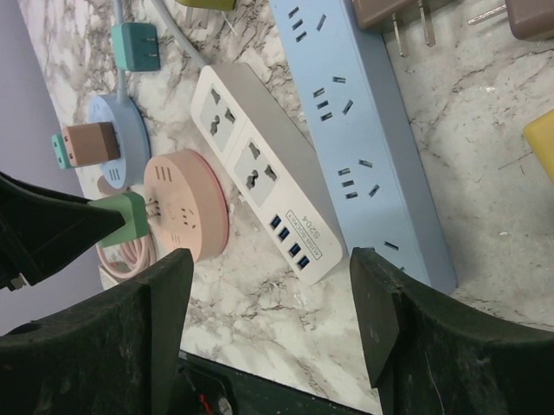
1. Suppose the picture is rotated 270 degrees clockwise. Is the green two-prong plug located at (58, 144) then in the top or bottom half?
bottom
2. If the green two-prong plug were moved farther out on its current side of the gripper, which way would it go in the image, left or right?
left
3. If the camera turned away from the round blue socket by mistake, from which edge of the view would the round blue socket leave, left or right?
left
